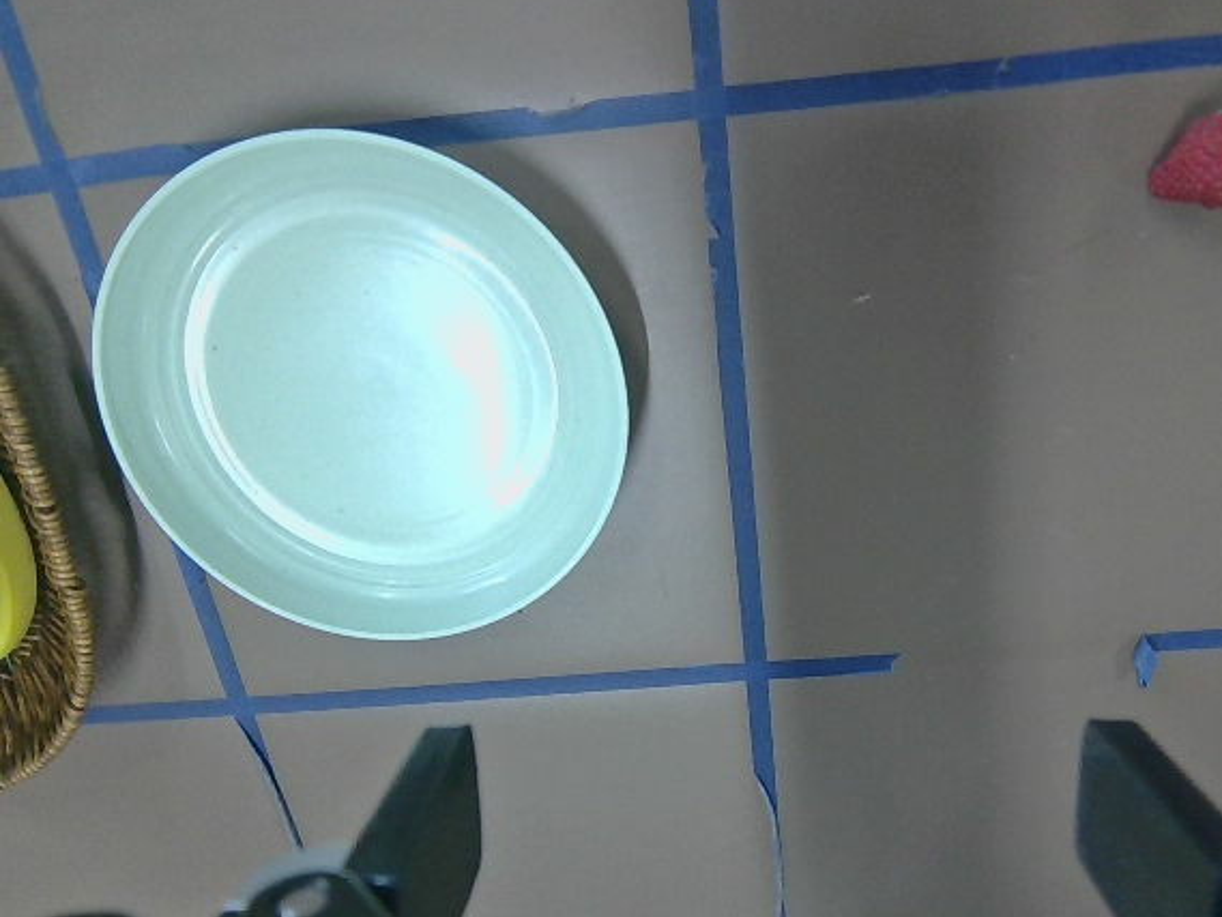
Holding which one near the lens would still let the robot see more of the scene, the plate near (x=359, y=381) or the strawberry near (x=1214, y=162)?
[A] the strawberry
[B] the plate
A
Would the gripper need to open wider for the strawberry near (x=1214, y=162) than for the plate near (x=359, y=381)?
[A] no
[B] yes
A
